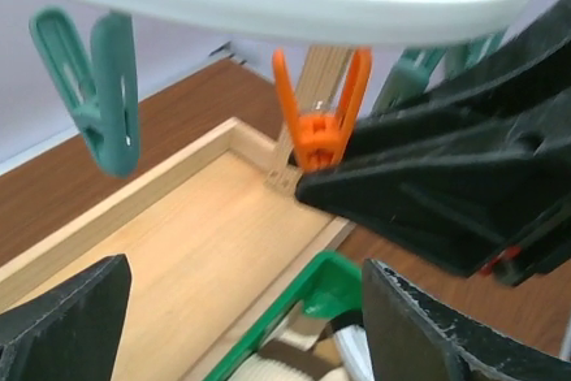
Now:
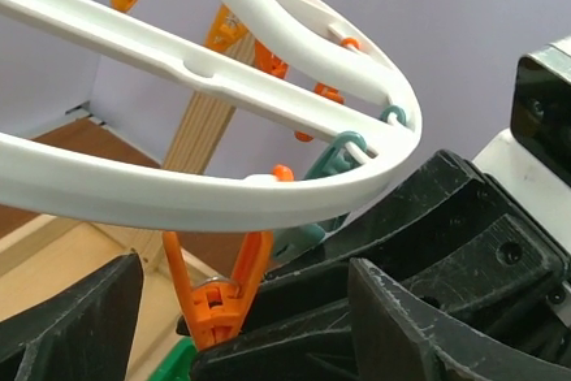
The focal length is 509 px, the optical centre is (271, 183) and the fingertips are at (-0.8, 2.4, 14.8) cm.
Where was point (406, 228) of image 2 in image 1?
[521, 72]
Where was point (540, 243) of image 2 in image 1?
out of view
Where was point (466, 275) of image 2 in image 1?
out of view
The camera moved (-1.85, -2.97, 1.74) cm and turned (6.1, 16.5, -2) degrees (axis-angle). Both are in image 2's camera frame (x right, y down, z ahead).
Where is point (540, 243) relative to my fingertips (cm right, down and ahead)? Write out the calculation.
Same point in image 1: out of view, so can't triangulate
Estimated depth ≈ 16.3 cm
Right of the camera = (x - centre x) · depth / focal length = (540 - 271) · 16.3 / 509 = 8.6 cm
Down from the camera = (y - centre y) · depth / focal length = (243 - 183) · 16.3 / 509 = 1.9 cm
Offset = (right, down, depth) - fingertips = (8.6, 1.9, 16.3) - (-0.8, 2.4, 14.8) = (9.4, -0.5, 1.5) cm
Between the fingers? no
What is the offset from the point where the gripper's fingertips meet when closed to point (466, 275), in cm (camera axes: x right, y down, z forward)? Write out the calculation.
Same point in image 1: out of view, so can't triangulate
Estimated depth ≈ 16.7 cm
Right of the camera = (x - centre x) · depth / focal length = (466 - 271) · 16.7 / 509 = 6.4 cm
Down from the camera = (y - centre y) · depth / focal length = (275 - 183) · 16.7 / 509 = 3.0 cm
Offset = (right, down, depth) - fingertips = (6.4, 3.0, 16.7) - (-0.8, 2.4, 14.8) = (7.2, 0.6, 1.9) cm
Between the fingers? no
